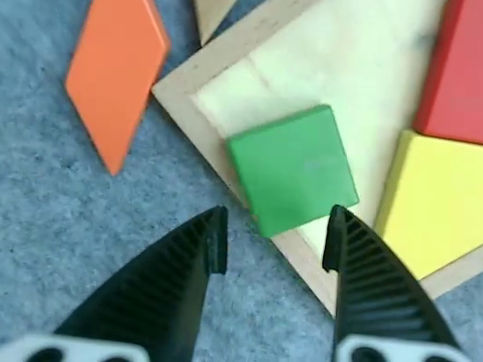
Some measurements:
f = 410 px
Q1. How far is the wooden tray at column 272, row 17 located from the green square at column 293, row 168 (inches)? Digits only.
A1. 1.8

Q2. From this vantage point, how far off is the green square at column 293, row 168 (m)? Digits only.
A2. 0.131

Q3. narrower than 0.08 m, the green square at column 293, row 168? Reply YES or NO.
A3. YES

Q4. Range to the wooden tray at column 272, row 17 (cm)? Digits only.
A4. 12.3

